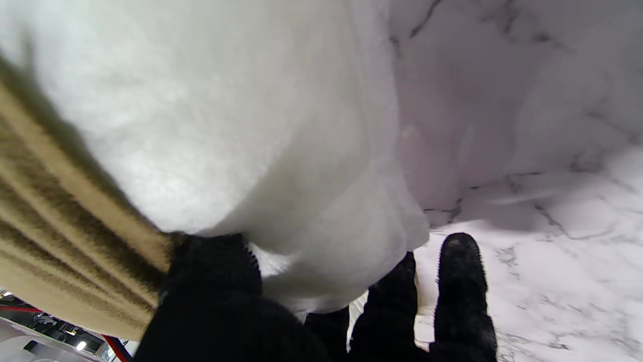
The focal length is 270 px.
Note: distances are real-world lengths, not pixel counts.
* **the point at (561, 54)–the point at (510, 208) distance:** 7 centimetres
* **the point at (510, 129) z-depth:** 10 centimetres
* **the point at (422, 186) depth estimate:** 13 centimetres
